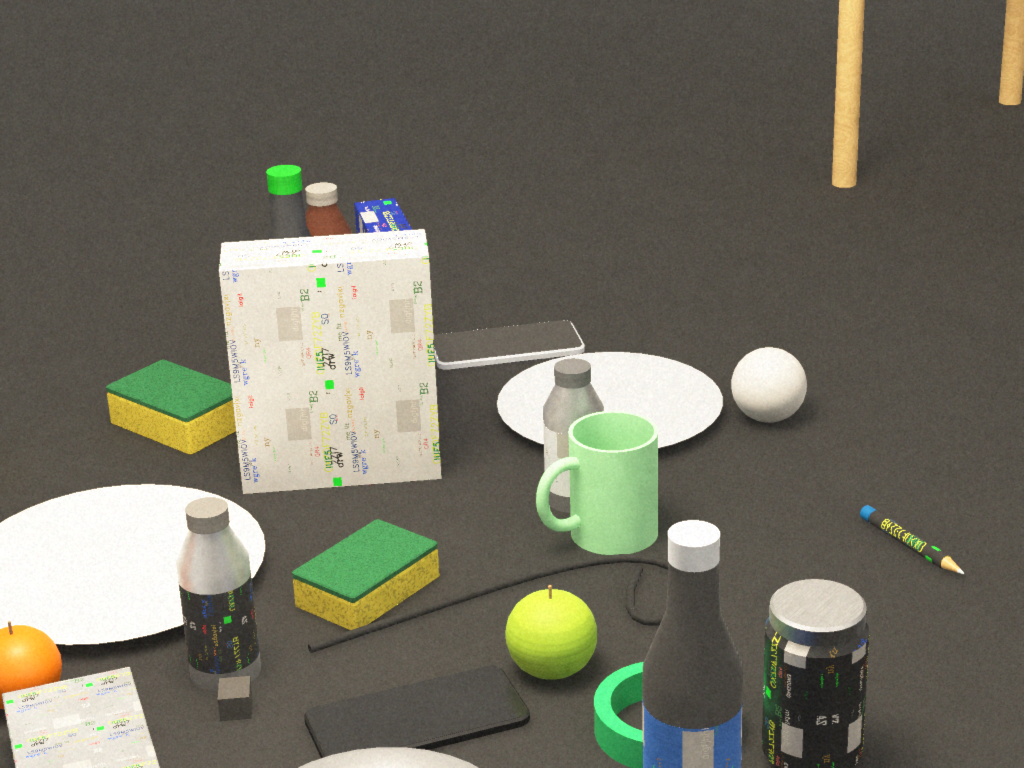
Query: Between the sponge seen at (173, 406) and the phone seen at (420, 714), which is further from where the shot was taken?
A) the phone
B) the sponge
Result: B)
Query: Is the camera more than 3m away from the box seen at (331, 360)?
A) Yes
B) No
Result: B)
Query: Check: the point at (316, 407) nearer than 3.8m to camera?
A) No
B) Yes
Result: B)
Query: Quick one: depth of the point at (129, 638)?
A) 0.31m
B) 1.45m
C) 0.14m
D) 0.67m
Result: B)
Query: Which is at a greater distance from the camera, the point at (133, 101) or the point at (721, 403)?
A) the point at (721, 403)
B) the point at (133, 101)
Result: B)
